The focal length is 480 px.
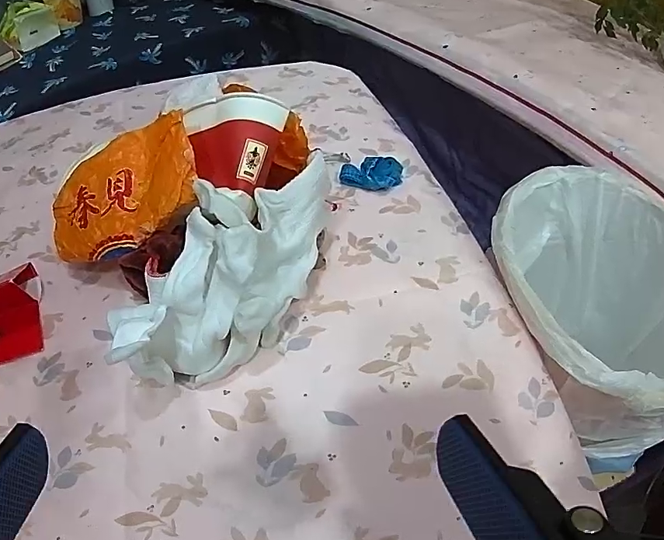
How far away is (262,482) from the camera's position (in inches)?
9.24

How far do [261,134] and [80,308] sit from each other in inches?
6.91

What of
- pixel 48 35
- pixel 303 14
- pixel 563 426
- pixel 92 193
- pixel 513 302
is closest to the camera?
pixel 563 426

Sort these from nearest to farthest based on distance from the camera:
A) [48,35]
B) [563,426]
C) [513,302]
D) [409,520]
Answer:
[409,520], [563,426], [513,302], [48,35]

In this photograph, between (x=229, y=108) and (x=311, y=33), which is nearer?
(x=229, y=108)

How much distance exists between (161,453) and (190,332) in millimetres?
72

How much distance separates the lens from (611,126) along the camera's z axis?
0.441 meters

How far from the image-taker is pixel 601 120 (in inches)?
17.63

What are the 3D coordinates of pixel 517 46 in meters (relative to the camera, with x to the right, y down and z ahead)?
(0.270, -0.305, 0.579)

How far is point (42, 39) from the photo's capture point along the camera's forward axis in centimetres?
74.4

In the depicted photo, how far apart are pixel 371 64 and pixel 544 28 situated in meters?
0.322

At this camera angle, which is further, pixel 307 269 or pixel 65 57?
pixel 65 57

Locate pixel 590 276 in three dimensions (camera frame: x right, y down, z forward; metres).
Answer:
(0.294, 0.005, 0.482)

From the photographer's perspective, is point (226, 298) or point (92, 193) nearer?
point (226, 298)

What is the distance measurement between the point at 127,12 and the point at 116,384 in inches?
35.67

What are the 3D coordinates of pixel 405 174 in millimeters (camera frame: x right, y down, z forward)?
(66, -83, 412)

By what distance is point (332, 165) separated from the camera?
42.1 cm

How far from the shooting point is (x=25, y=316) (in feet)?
0.962

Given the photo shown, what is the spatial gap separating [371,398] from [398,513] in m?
0.071

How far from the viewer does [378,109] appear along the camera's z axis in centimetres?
49.6

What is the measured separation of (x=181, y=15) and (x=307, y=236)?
2.484ft

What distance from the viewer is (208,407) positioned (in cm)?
26.2

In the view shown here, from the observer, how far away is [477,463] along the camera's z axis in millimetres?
95
